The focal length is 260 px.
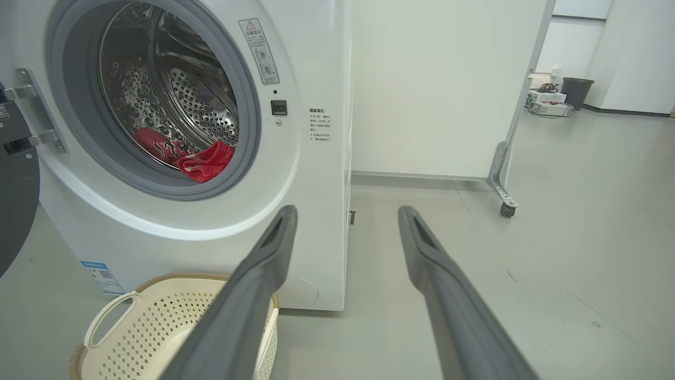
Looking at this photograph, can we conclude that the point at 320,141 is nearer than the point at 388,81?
Yes

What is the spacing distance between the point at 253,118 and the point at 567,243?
0.985 metres

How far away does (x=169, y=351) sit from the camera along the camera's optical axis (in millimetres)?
496

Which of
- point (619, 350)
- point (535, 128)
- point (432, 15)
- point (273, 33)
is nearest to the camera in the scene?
point (273, 33)

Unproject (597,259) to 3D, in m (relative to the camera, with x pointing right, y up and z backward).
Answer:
(0.773, -0.210, -0.733)

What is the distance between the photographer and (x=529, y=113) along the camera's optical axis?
221.5cm

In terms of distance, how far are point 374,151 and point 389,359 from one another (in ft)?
2.283

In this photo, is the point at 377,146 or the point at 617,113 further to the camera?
the point at 617,113

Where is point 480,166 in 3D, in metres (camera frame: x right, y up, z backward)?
(0.558, 0.084, -0.998)

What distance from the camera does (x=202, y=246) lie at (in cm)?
47.5

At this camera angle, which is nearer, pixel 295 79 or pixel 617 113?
pixel 295 79

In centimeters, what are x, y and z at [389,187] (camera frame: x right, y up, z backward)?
(22.4, 0.3, -108.8)

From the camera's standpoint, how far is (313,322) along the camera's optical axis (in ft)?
1.844

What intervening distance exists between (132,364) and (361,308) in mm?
445

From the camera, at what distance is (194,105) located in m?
0.715

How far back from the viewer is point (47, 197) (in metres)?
0.439

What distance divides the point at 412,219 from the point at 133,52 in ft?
2.518

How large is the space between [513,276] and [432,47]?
2.296ft

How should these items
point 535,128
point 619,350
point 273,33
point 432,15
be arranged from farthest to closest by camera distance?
point 535,128 → point 432,15 → point 619,350 → point 273,33

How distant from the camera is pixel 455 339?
5.7 centimetres

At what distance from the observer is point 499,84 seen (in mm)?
826

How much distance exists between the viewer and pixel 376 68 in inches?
33.05

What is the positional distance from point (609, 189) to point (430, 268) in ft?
5.124
